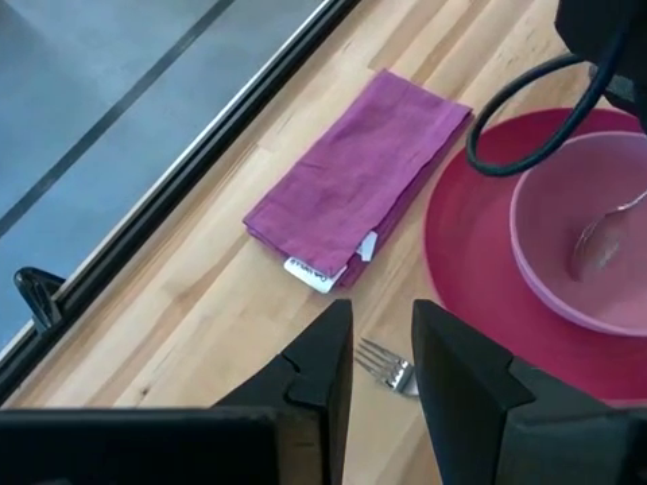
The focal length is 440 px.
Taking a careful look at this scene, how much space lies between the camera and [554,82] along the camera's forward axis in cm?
43.4

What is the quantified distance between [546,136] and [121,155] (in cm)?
173.8

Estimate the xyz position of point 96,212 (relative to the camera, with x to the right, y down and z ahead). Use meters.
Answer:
(-0.855, -0.114, 1.693)

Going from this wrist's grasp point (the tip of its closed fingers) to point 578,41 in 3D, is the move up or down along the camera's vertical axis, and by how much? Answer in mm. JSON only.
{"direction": "up", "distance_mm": 105}

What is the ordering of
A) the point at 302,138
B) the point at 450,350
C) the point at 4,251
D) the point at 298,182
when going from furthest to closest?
the point at 4,251
the point at 302,138
the point at 298,182
the point at 450,350

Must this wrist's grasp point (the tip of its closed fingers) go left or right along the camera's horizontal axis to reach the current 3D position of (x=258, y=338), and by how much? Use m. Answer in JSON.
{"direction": "left", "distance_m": 0.076}

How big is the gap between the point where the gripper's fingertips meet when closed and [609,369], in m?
0.286

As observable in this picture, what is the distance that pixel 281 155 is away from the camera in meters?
0.475

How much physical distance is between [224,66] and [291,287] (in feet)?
5.524

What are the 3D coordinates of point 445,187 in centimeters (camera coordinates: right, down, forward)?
(10.8, -4.8, 38.2)

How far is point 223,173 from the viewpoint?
48.4 centimetres

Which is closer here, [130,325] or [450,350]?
[450,350]

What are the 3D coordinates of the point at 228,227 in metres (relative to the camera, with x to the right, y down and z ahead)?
(-0.097, -0.016, 0.455)

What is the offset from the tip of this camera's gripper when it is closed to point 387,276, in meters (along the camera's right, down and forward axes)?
(0.042, 0.011, 0.285)

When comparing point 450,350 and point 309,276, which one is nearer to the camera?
point 450,350

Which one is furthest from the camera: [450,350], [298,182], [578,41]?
[298,182]

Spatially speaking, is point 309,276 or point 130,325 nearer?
point 309,276

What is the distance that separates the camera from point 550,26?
464 millimetres

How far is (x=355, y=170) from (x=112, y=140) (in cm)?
168.8

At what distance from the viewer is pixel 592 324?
10.49 inches

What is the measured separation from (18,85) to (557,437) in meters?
2.643

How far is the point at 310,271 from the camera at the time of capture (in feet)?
1.281

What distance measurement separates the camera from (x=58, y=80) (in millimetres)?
2073

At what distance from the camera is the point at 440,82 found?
466 mm

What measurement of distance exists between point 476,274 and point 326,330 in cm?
30.9

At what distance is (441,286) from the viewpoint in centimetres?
34.7

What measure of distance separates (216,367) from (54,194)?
171.5 centimetres
